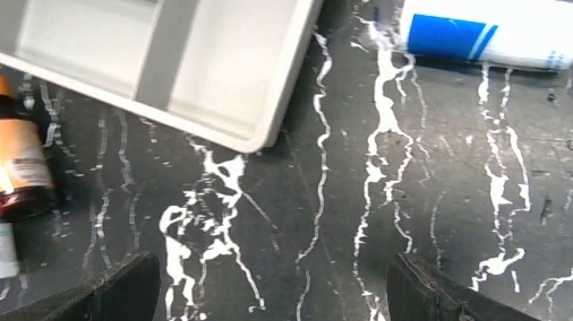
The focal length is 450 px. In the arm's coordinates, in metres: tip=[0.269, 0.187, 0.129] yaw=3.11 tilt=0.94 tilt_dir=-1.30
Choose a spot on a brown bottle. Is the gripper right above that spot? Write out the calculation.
Brown bottle: pixel (13, 175)
Going straight down, the gripper lands at: (349, 240)
Error right in the picture ≈ -0.210 m
Error up in the picture ≈ 0.037 m
Picture right, in the arm's axes = (cos(yaw), sin(yaw)) = (cos(3.11), sin(3.11)) = (-1.000, 0.032)
Picture up, in the arm's axes = (-sin(yaw), cos(yaw)) = (-0.032, -1.000)
Move = error right × picture right + error up × picture up = -0.210 × (-1.000, 0.032) + 0.037 × (-0.032, -1.000) = (0.209, -0.044) m
Goal = tip + move = (0.269, 0.187) + (0.209, -0.044) = (0.478, 0.143) m
Length of the move = √(0.209² + (-0.044)²) = 0.214 m
Lined up (within 0.02 m)? 0.214 ≥ 0.02, so no
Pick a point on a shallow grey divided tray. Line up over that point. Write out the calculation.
Shallow grey divided tray: pixel (184, 31)
Going straight down, the gripper lands at: (349, 240)
Error right in the picture ≈ -0.102 m
Error up in the picture ≈ 0.128 m
Picture right, in the arm's axes = (cos(yaw), sin(yaw)) = (cos(3.11), sin(3.11)) = (-1.000, 0.032)
Picture up, in the arm's axes = (-sin(yaw), cos(yaw)) = (-0.032, -1.000)
Move = error right × picture right + error up × picture up = -0.102 × (-1.000, 0.032) + 0.128 × (-0.032, -1.000) = (0.098, -0.131) m
Goal = tip + move = (0.269, 0.187) + (0.098, -0.131) = (0.367, 0.056) m
Length of the move = √(0.098² + (-0.131)²) = 0.164 m
Lined up to begin with (within 0.02 m)? 0.164 ≥ 0.02, so no
